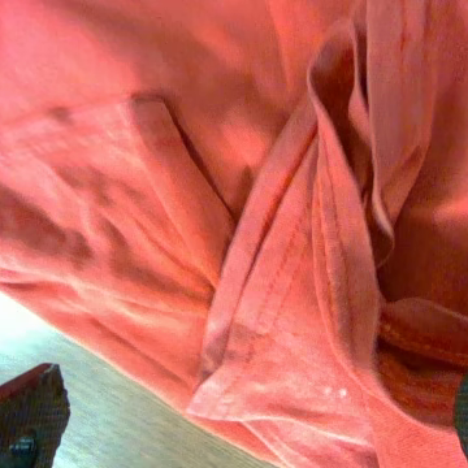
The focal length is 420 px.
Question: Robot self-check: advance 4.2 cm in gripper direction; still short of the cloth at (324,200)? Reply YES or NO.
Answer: YES

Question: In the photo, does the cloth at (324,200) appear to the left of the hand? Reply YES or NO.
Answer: NO

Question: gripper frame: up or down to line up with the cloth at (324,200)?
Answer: up

